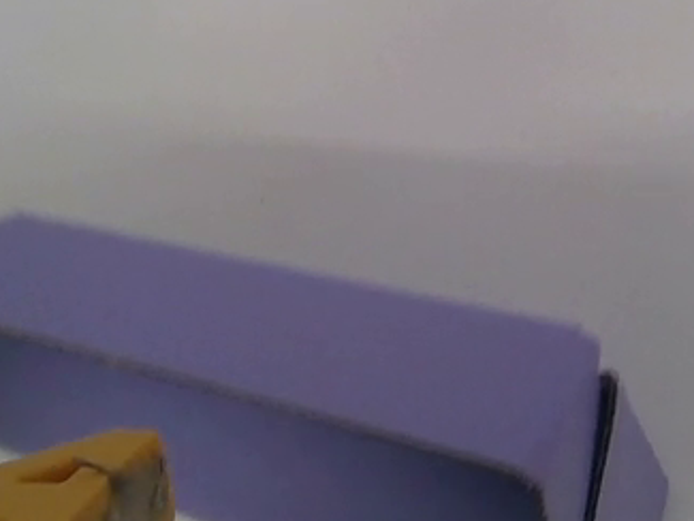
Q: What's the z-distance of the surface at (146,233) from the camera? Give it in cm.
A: approx. 33.1 centimeters
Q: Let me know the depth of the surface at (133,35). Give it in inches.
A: approx. 15.0 inches
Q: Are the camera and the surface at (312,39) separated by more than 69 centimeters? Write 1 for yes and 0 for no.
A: 0
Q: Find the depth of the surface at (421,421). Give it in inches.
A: approx. 5.1 inches
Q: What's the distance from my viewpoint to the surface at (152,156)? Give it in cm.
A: approx. 34.6 centimeters
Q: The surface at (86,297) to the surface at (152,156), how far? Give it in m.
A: approx. 0.187 meters
